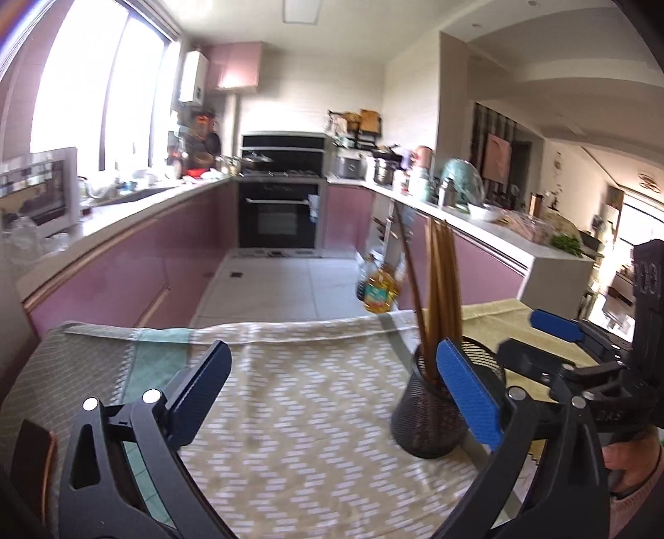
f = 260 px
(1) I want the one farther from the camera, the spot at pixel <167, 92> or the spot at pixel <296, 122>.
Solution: The spot at pixel <296, 122> is farther.
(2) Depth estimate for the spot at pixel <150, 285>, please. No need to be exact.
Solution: Depth: 0.8 metres.
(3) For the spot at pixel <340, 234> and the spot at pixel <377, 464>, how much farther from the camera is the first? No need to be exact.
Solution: Around 2.3 metres, I think.
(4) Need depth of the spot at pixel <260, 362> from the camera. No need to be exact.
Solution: Approximately 0.3 metres.
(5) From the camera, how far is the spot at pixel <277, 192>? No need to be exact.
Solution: The camera is 2.2 metres from the spot at pixel <277, 192>.
